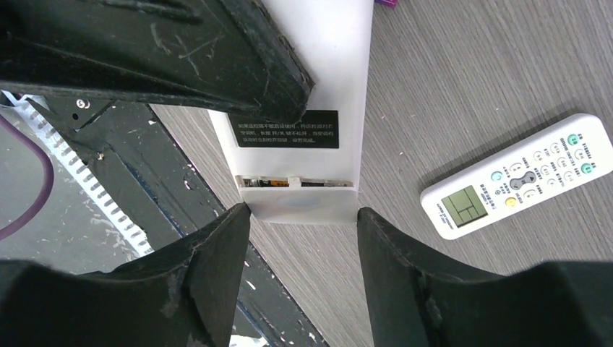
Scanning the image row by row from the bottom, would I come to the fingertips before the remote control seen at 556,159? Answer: Yes.
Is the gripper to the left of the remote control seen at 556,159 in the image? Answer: Yes.
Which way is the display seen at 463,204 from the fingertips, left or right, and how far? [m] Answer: 0.127 m right.
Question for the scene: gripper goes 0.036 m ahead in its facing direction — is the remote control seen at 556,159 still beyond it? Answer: Yes.
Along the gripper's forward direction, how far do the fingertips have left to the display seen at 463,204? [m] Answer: 0.058 m.
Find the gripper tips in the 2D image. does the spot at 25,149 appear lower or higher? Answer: Higher.
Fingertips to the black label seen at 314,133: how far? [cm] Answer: 5.5 cm.
